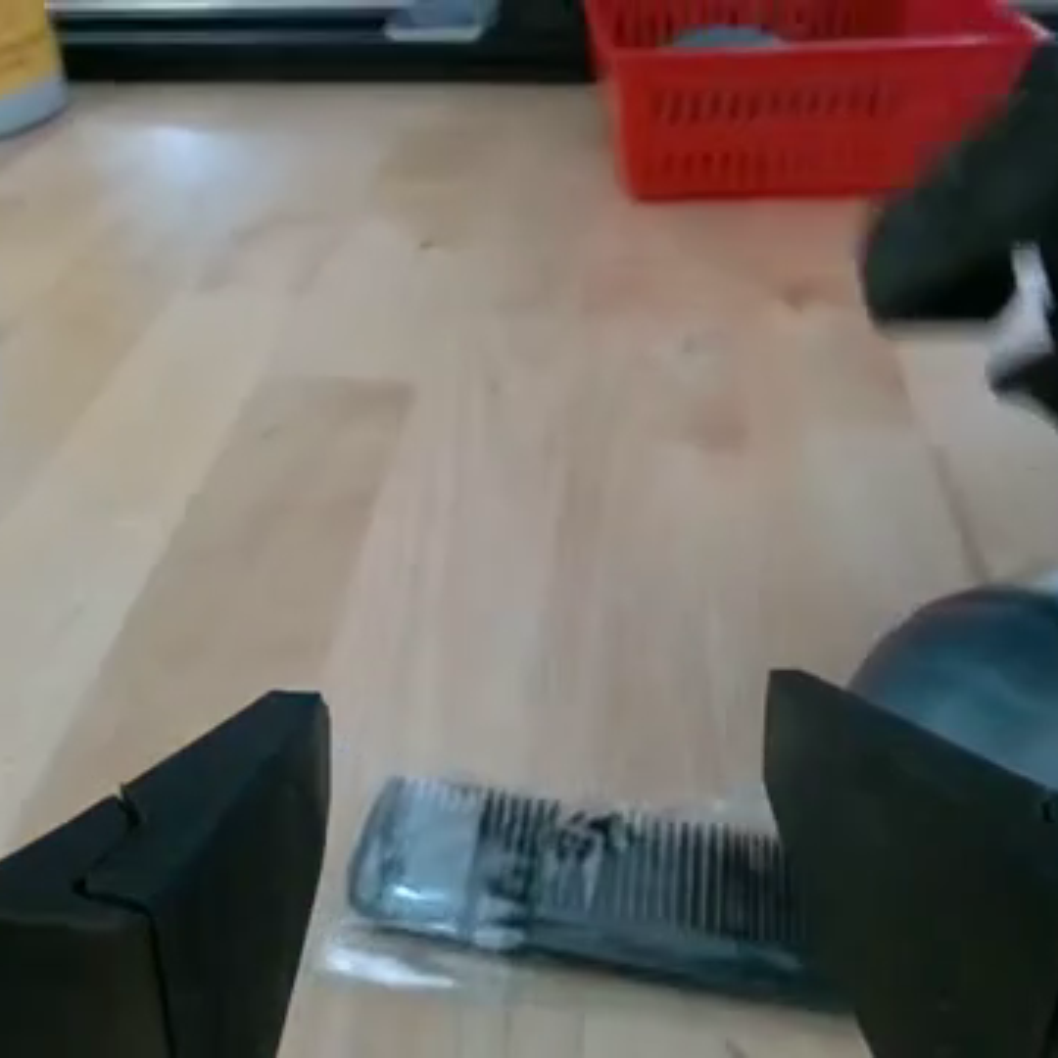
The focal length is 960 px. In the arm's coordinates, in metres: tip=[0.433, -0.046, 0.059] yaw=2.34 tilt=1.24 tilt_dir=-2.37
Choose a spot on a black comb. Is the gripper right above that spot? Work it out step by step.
Black comb: at (630, 891)
Spot straight below the gripper: (521, 982)
Offset right in the image ≈ 0.019 m
Offset up in the image ≈ 0.014 m
Image right, in the arm's axes = (cos(yaw), sin(yaw)) = (cos(2.34), sin(2.34)) = (-0.696, 0.718)
Image up, in the arm's axes = (-sin(yaw), cos(yaw)) = (-0.718, -0.696)
Move = offset right × image right + offset up × image up = 0.019 × (-0.696, 0.718) + 0.014 × (-0.718, -0.696) = (-0.023, 0.004) m
Goal = tip + move = (0.433, -0.046) + (-0.023, 0.004) = (0.410, -0.042) m
Length of the move = √((-0.023)² + 0.004²) = 0.023 m
Lined up (within 0.02 m)? 0.023 ≥ 0.02, so no
